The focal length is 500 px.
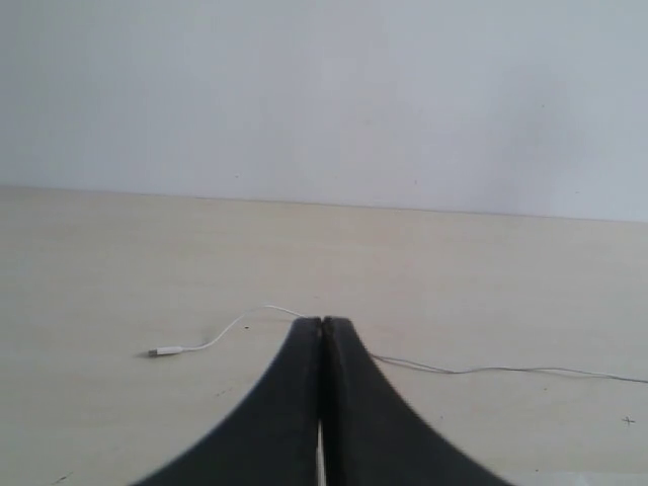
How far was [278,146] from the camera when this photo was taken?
68.5 cm

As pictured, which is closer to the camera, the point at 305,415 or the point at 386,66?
the point at 305,415

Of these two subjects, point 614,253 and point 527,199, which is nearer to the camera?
point 614,253

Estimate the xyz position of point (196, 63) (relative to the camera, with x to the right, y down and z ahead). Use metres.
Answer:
(-0.157, -0.197, 0.628)

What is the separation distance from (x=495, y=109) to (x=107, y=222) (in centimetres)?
52.8

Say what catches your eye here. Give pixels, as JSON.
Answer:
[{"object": "cable", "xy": [456, 370]}]

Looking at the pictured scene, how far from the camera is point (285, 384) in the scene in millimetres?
85

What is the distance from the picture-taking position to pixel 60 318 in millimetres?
449

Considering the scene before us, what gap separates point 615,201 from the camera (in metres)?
0.76

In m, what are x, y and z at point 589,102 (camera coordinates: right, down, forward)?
(0.364, -0.160, 0.684)

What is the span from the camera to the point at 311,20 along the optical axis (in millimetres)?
613

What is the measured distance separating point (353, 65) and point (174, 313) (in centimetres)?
37.9

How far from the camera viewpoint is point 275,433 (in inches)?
2.76

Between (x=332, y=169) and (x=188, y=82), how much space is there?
22.3cm

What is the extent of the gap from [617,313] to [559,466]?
0.24 metres

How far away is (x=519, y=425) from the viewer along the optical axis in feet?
1.25

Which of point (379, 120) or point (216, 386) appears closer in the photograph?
point (216, 386)

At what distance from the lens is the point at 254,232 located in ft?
2.08
